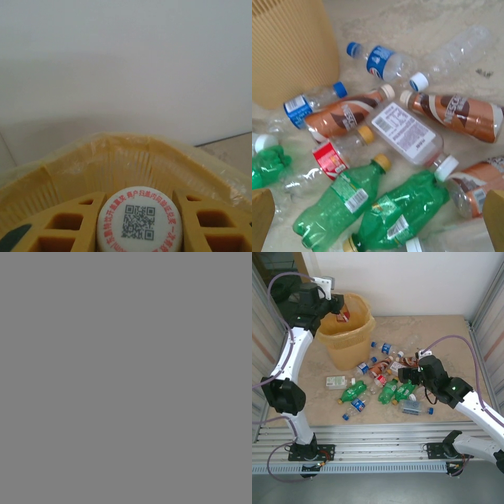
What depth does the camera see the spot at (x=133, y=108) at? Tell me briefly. Somewhere near 463 mm.
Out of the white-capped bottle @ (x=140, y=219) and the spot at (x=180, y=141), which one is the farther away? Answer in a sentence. The more distant is the spot at (x=180, y=141).
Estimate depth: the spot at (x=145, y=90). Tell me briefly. About 439 mm from the camera.
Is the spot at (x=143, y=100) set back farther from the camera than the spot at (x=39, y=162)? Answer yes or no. Yes
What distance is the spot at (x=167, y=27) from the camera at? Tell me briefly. Around 360 mm.
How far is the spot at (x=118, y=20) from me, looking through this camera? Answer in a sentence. The spot at (x=118, y=20) sits about 327 mm away.
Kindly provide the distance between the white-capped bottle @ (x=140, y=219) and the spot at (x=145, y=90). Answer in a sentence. They're about 388 mm apart.
